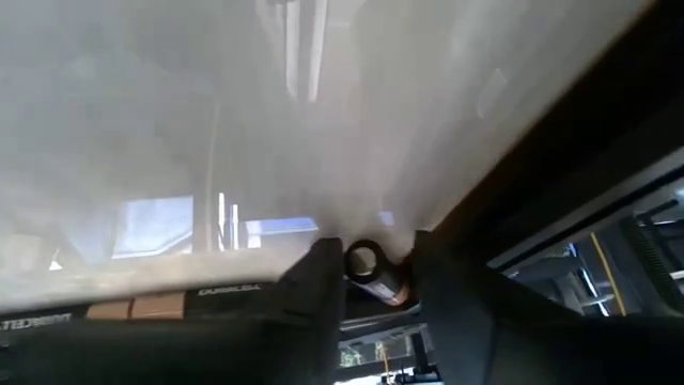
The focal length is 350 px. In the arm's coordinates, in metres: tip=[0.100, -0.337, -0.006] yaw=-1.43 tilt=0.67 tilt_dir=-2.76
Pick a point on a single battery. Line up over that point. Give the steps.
Single battery: at (373, 271)
Spot straight below the gripper: (372, 243)
Gap right in the image: about -0.001 m
Gap up in the image: about -0.006 m
Image right, in the arm's axes = (cos(yaw), sin(yaw)) = (cos(-1.43), sin(-1.43)) = (0.140, -0.990)
Image up, in the arm's axes = (-sin(yaw), cos(yaw)) = (0.990, 0.140)
Move = gap right * image right + gap up * image up = -0.001 * (0.140, -0.990) + (-0.006) * (0.990, 0.140) = (-0.006, 0.000) m
New position = tip + move = (0.100, -0.337) + (-0.006, 0.000) = (0.094, -0.337) m
Distance to move = sqrt((-0.006)^2 + 0.000^2) = 0.006 m
Lined up before moving (within 0.02 m)? 0.006 < 0.02, so yes
